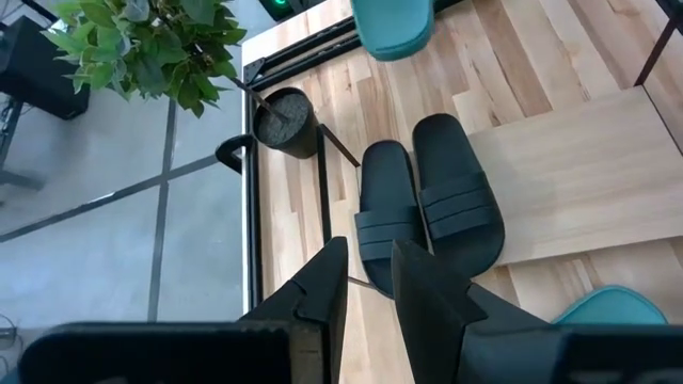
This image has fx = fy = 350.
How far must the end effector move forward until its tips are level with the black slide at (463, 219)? Around 0.307 metres forward.
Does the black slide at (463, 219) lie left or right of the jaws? Going by the photo, right.
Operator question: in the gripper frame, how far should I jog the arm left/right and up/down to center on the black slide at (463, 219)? Move the gripper 0.141 metres right and 0.124 metres down.
